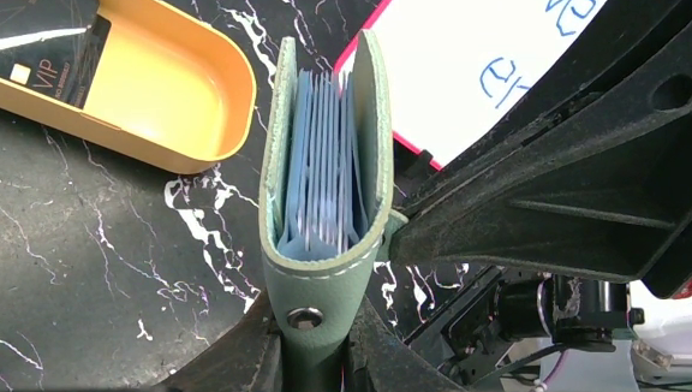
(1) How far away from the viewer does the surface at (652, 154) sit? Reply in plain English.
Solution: Roughly 15 cm from the viewpoint.
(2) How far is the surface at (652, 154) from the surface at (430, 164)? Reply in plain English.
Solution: It comes to 38 cm.
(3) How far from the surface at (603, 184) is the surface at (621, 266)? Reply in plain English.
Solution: Close to 3 cm.
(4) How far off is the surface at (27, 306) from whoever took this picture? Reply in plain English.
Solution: 29 cm.
